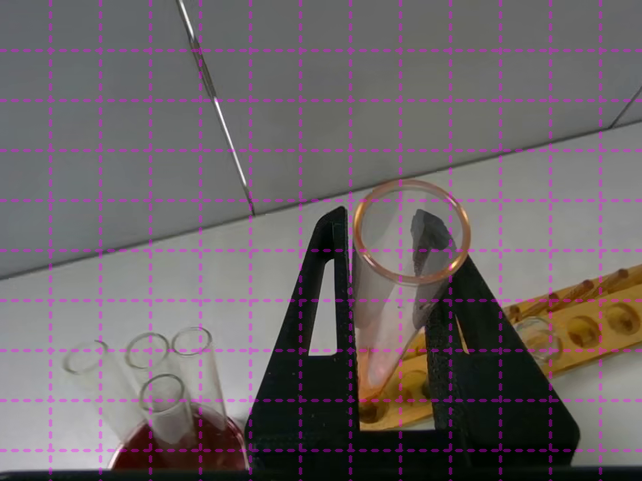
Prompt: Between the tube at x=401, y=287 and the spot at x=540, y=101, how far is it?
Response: 37.1 cm

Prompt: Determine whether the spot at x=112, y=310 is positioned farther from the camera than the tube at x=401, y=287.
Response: Yes

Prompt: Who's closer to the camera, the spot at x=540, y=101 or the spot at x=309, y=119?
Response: The spot at x=309, y=119

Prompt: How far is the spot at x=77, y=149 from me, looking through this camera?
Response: 30.2 cm

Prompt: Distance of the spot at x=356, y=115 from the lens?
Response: 33.7 cm

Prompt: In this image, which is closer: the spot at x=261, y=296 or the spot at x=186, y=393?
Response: The spot at x=186, y=393

